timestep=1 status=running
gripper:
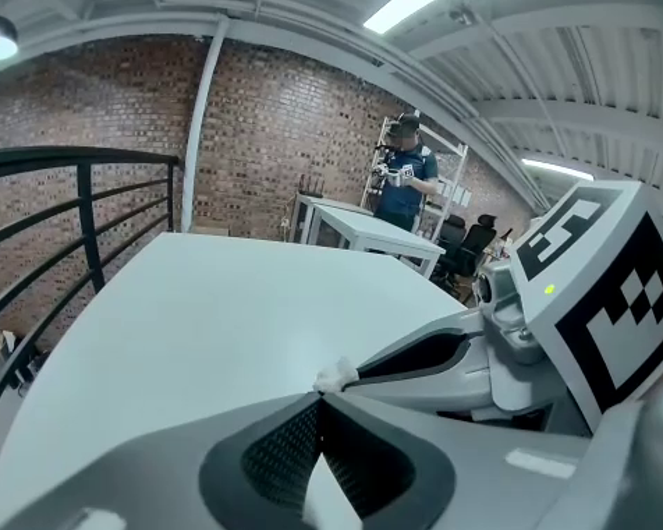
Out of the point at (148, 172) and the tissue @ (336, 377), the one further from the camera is the point at (148, 172).
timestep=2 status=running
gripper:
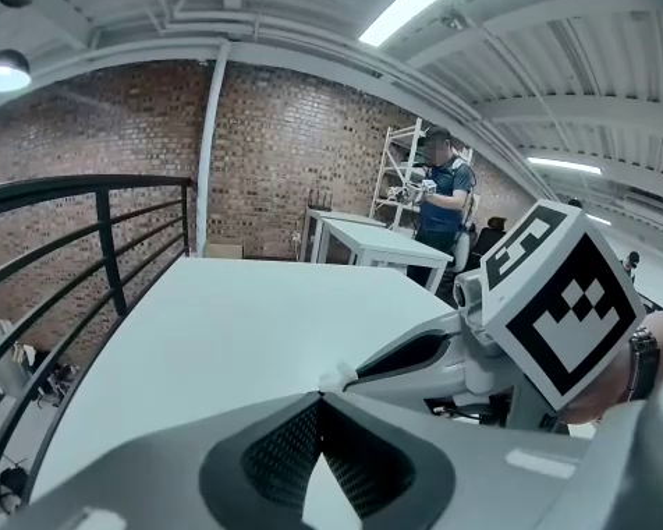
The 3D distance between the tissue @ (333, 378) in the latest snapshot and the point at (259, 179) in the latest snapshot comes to 257.9 cm.
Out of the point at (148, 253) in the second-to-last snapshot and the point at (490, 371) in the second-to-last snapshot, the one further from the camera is the point at (148, 253) in the second-to-last snapshot.
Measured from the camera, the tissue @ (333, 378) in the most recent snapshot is 16.0 cm away.
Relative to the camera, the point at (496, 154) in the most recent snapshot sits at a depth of 330.1 cm.
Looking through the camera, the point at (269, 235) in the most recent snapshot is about 259.1 cm away.
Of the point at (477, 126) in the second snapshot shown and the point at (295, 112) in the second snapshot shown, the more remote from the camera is the point at (477, 126) in the second snapshot shown.
